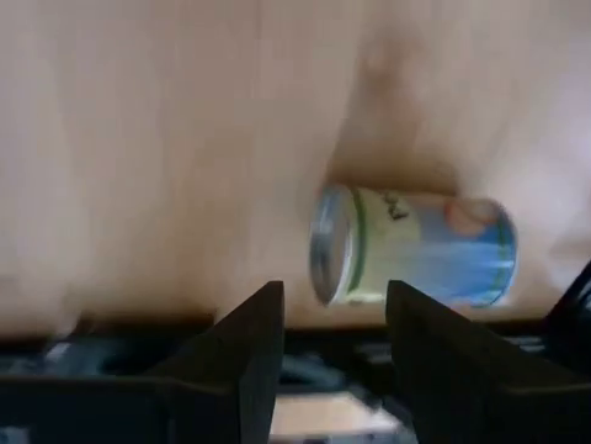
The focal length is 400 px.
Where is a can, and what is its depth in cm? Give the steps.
Position in the image: (434, 241)
Edges: (311, 244), (516, 247)
Apparent span = √((516 − 311)² + (247 − 244)²) = 205 px
Real span ≈ 11.4 cm
Depth = focal length × real span ÷ apparent span = 400 × 11.4 ÷ 205 = 22.2 cm
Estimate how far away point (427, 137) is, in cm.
23.0
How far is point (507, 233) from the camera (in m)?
0.215
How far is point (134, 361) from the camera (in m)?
0.273
